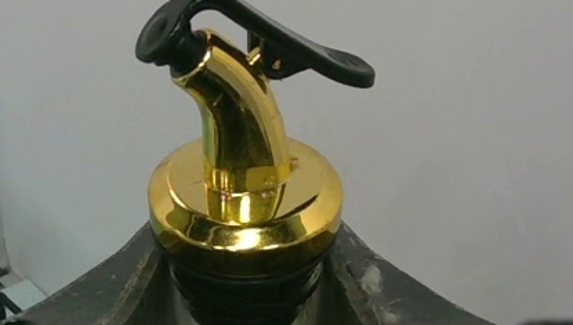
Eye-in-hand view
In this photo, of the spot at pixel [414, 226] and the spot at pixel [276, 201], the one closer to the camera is the spot at pixel [276, 201].
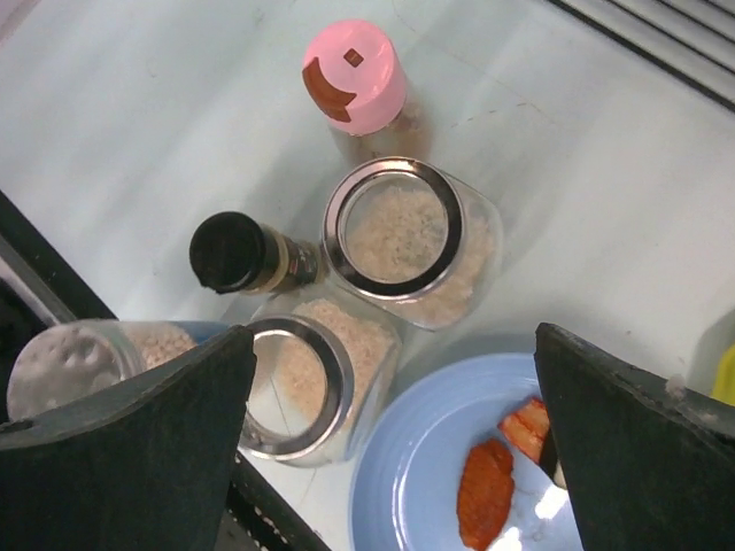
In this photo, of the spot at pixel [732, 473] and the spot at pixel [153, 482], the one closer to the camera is the spot at pixel [732, 473].
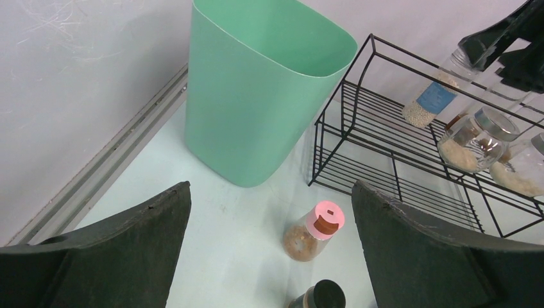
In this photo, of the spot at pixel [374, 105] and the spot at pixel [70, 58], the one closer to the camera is the spot at pixel [70, 58].
